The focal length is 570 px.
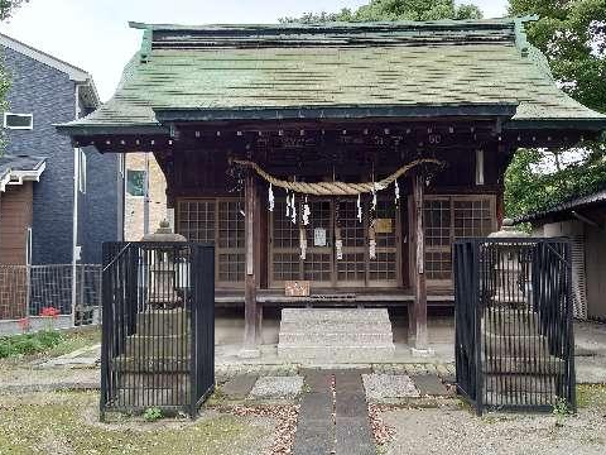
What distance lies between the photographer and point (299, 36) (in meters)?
13.8

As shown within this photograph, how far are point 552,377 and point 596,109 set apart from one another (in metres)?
13.6

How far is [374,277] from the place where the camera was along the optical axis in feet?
37.3

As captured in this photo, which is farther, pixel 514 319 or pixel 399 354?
pixel 399 354

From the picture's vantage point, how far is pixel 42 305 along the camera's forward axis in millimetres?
14954

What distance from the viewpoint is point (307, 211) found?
1046 centimetres

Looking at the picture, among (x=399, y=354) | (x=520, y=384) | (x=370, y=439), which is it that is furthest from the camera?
(x=399, y=354)

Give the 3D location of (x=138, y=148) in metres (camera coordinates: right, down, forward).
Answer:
(-3.28, -1.57, 11.32)

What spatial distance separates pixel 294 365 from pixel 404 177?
165 inches

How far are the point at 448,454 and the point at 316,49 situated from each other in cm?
1042

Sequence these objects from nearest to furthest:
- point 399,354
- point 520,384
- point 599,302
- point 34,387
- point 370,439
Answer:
point 370,439
point 520,384
point 34,387
point 399,354
point 599,302

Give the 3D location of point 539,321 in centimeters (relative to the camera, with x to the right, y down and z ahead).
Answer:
(288, 114, 680)

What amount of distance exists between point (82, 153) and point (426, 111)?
12.5m

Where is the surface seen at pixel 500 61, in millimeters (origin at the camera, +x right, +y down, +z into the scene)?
(4421, -3714, 12544)

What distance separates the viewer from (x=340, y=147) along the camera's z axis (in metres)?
10.7

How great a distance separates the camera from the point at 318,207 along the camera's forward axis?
11402 mm

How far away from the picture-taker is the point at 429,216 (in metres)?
11.4

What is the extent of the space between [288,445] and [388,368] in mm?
3872

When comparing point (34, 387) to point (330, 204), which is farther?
point (330, 204)

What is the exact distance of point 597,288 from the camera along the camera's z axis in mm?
16079

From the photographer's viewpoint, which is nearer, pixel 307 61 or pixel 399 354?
pixel 399 354

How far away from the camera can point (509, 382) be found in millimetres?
6689

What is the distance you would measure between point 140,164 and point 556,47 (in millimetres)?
17919
